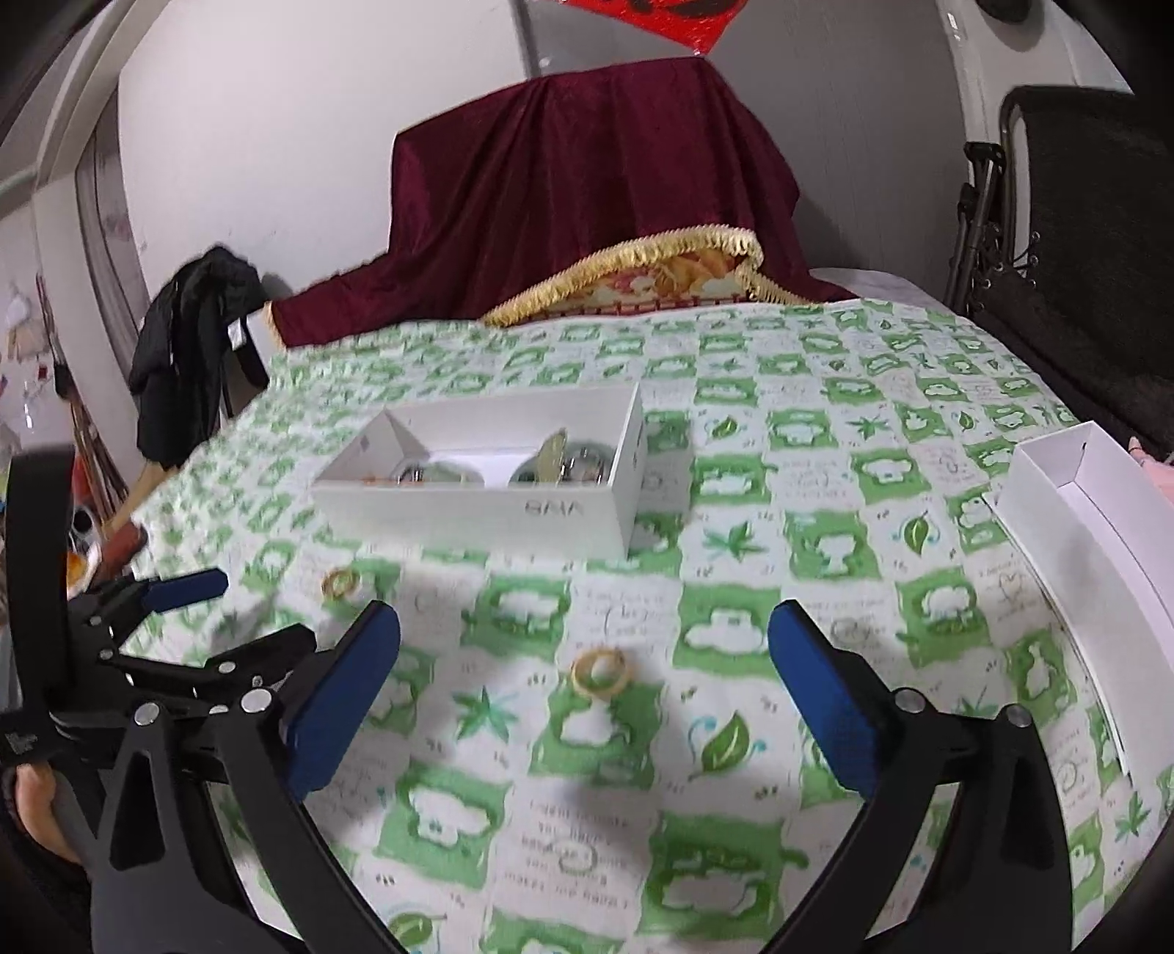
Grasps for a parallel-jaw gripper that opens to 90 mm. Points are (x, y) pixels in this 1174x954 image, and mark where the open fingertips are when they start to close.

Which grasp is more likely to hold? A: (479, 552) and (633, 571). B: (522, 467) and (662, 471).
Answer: B

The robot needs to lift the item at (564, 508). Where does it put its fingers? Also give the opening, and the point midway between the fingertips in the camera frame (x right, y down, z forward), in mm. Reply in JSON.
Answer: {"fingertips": [[525, 481], [655, 482]], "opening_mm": 74, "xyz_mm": [2, 1, 245]}

